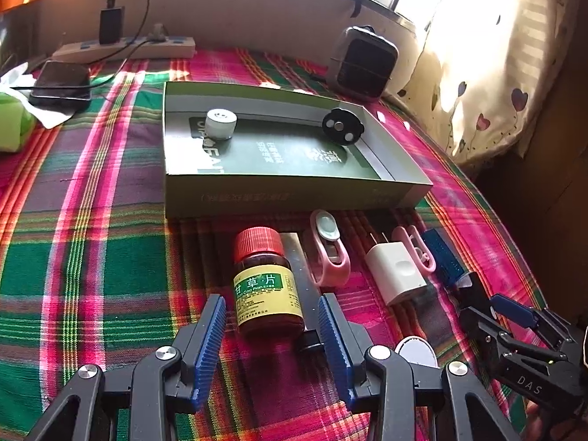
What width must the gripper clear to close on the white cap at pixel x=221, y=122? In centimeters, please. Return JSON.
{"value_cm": 2.7}
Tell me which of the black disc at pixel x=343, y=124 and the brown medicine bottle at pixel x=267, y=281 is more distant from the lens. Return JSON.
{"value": "black disc"}
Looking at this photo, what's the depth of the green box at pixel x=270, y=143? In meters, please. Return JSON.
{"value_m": 0.248}
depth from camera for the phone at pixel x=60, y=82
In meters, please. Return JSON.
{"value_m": 0.208}
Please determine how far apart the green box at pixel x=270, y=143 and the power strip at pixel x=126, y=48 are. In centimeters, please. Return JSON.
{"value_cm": 32.0}
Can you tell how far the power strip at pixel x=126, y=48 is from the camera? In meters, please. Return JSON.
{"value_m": 0.315}
